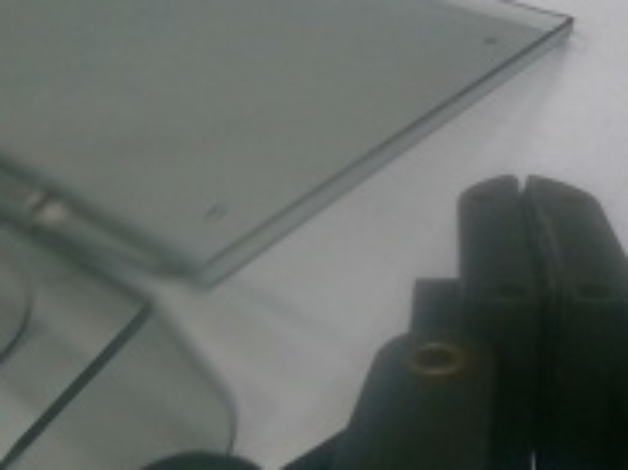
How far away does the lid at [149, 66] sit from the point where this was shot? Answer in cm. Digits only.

22.3

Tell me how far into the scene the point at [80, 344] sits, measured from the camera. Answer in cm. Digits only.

16.8

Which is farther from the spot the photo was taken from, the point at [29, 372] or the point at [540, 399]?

point at [29, 372]

